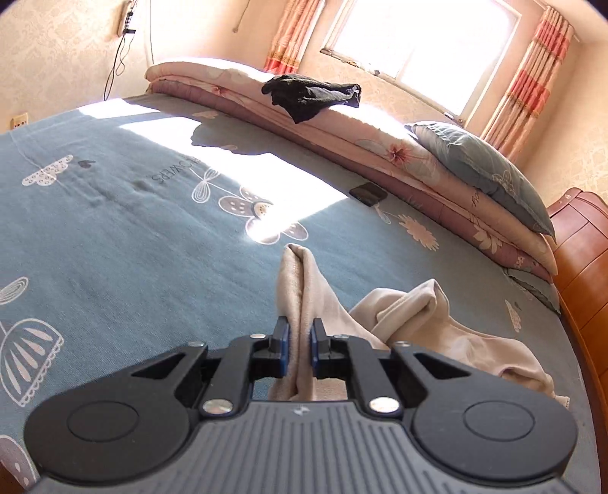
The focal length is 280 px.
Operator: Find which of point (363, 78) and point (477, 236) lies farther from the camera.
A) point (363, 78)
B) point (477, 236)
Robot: A) point (363, 78)
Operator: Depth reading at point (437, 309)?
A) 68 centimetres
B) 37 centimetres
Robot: B) 37 centimetres
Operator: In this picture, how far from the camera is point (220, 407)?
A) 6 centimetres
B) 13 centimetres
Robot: A) 6 centimetres
